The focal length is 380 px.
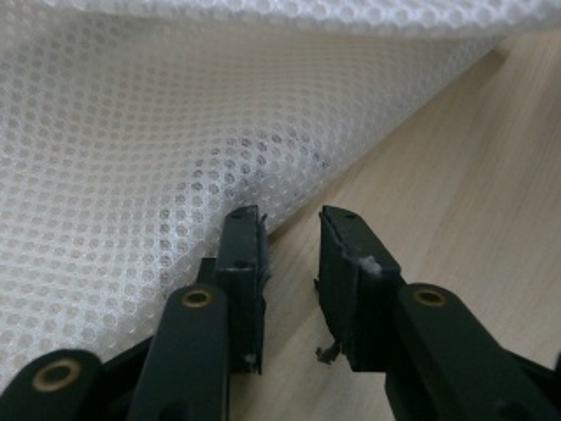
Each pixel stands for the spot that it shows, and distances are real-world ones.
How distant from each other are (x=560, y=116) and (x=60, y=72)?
0.198 m

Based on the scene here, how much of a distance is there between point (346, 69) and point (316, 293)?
3.27 inches

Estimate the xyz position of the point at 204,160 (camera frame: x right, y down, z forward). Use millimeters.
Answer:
(-22, -14, 108)

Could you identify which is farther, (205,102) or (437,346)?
(205,102)

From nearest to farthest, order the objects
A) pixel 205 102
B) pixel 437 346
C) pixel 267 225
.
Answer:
pixel 437 346 → pixel 267 225 → pixel 205 102

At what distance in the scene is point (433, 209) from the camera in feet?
0.454

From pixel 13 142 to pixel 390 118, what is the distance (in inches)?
4.84

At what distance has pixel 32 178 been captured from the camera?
103 mm

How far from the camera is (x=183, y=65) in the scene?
140 mm

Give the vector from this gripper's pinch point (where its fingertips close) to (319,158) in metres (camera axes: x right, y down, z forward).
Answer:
(0.009, -0.023, 0.003)

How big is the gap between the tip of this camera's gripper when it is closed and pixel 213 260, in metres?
0.029

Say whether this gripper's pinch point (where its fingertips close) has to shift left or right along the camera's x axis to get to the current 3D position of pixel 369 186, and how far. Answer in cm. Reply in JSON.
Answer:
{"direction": "right", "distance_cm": 2.6}

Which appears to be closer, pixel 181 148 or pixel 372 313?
pixel 372 313

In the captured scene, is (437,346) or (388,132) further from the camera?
(388,132)

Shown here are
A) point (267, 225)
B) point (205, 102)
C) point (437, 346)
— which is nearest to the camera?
point (437, 346)

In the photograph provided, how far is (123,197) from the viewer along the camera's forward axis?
0.105 meters

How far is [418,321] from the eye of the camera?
61mm

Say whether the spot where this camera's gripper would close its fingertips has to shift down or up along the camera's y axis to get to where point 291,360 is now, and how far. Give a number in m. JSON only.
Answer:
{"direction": "down", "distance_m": 0.035}

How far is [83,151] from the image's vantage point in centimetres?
11.3

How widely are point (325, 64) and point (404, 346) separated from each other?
0.356ft

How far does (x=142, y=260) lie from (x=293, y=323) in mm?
43

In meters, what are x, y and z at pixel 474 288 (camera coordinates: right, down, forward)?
(0.063, 0.025, 0.127)

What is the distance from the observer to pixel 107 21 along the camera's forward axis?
5.06 inches

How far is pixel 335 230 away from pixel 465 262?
2.66 inches

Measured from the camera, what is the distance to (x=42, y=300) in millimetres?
86

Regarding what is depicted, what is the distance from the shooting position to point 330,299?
86 millimetres

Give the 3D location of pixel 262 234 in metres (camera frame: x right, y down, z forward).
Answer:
(-0.005, 0.006, 0.097)
